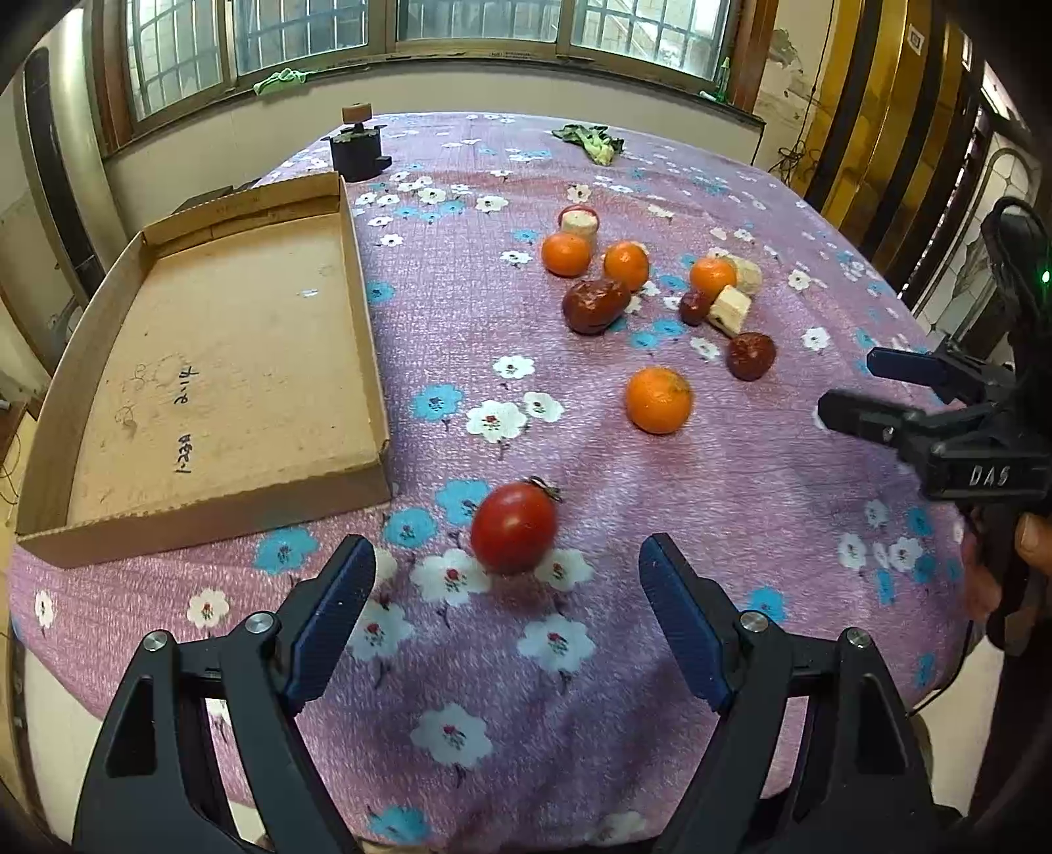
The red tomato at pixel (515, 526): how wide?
3.0 centimetres.
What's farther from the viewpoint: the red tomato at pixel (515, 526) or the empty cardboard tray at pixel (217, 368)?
The empty cardboard tray.
